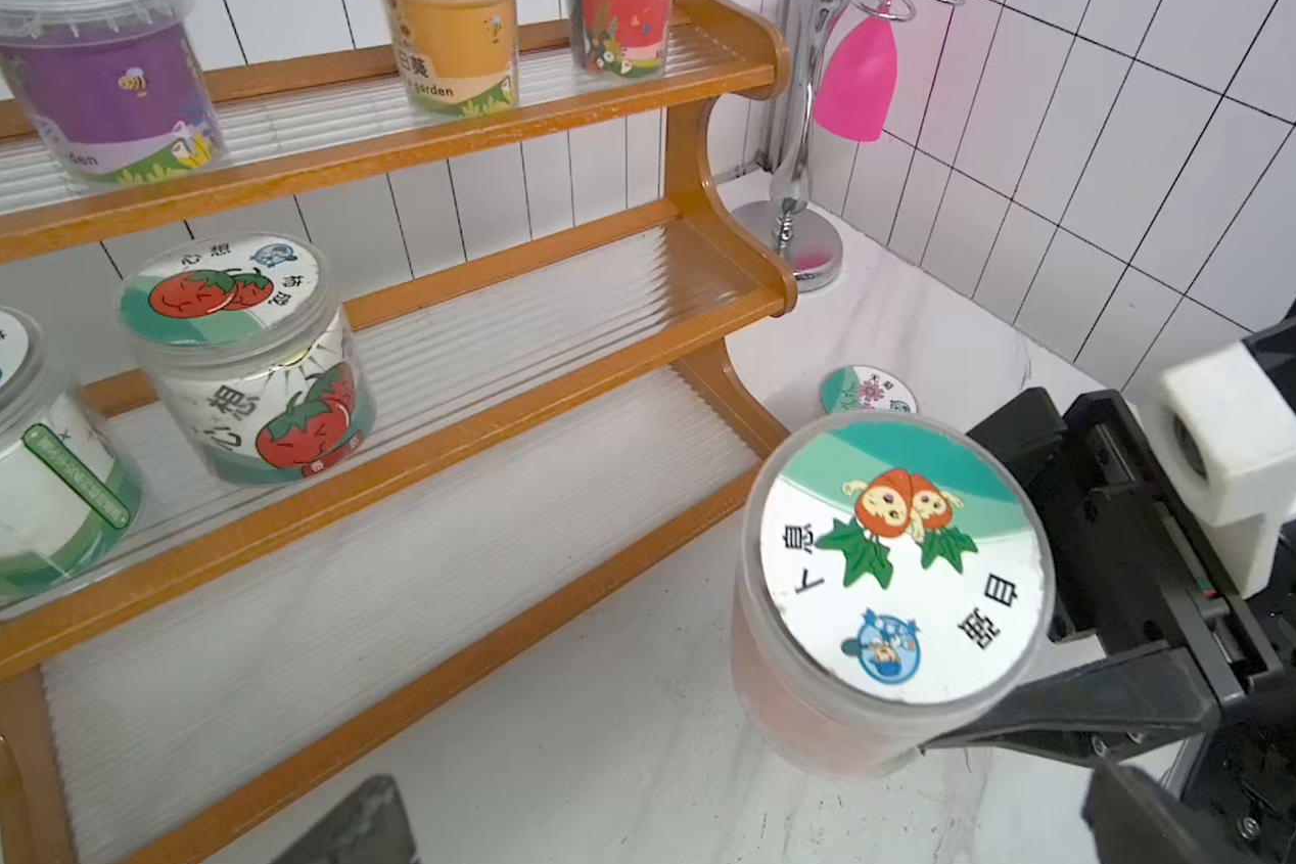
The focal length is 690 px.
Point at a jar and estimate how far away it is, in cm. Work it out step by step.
Pixel: (899, 567)
Opposite edges: (737, 588), (1055, 602)
Apparent size = √((1055 - 737)² + (602 - 588)²) = 318 px
Actual size ≈ 7.8 cm
Depth = focal length × actual size / apparent size = 690 × 7.8 / 318 = 16.9 cm
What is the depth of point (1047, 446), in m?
0.23
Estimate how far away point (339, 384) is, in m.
0.34
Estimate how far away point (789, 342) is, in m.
0.69
